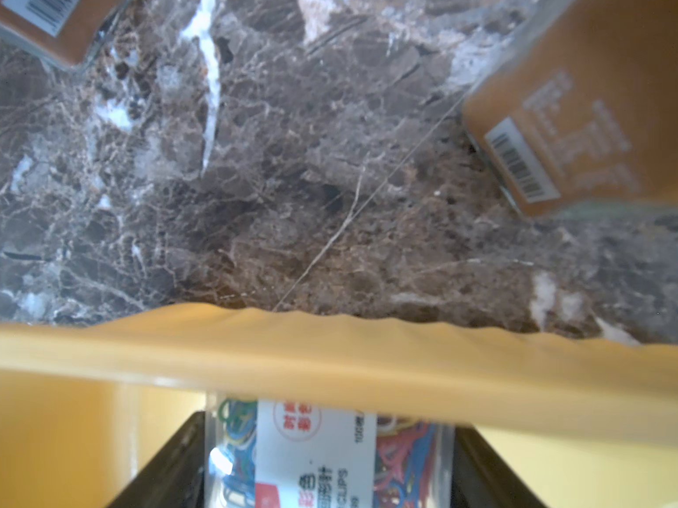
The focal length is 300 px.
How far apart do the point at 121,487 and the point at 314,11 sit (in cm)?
18.1

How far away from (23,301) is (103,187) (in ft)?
0.19

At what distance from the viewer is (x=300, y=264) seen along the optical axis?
0.350 feet

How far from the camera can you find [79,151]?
108mm

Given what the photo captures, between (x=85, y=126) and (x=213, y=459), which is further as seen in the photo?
(x=85, y=126)

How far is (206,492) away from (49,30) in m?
0.14

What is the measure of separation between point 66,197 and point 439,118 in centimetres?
14.2

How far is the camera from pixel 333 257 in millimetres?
106

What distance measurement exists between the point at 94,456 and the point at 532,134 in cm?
16.6

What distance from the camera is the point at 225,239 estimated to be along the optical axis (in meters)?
0.11

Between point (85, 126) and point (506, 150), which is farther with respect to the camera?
point (85, 126)

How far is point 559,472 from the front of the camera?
0.340 ft

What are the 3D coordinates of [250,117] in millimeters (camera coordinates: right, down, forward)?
(-32, -45, 103)

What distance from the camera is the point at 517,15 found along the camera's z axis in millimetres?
96

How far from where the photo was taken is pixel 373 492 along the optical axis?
0.241ft

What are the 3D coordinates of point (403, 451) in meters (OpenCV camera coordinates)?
(0.016, 0.046, 0.074)

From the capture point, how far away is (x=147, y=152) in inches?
4.19

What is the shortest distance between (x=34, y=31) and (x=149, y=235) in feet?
0.21

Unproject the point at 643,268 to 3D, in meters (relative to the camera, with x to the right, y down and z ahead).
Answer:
(0.098, 0.005, 0.100)

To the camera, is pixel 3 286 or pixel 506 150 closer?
pixel 506 150

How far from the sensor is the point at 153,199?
10.8 cm
